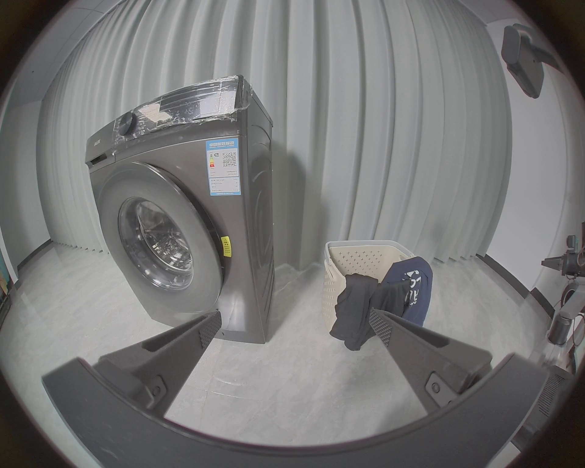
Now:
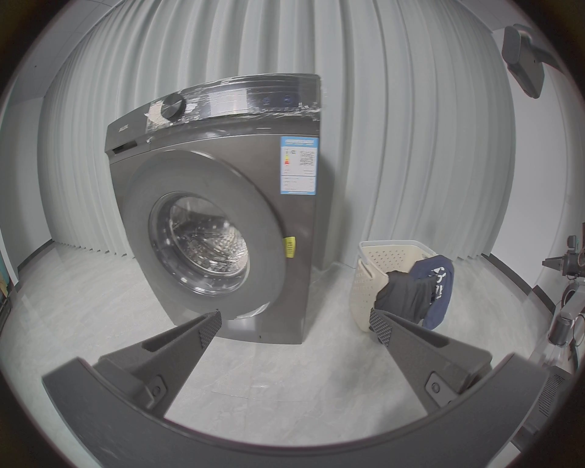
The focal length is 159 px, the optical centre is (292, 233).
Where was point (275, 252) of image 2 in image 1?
[208, 250]
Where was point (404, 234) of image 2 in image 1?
[387, 234]
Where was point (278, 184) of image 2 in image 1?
[207, 186]
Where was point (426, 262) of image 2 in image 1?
[403, 264]
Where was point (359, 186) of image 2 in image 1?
[335, 185]
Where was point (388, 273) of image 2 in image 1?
[347, 276]
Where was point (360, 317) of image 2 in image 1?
[328, 320]
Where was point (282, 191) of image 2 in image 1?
[212, 193]
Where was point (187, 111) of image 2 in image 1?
[137, 127]
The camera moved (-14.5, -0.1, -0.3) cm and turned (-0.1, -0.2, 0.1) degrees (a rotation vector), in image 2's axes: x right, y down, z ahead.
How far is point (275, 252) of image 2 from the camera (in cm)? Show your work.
In image 1: (208, 250)
Lens distortion: too large to triangulate
Estimated depth ≈ 31.7 cm
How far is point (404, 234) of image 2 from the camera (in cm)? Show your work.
In image 1: (387, 234)
Lens distortion: too large to triangulate
Estimated depth ≈ 94.6 cm
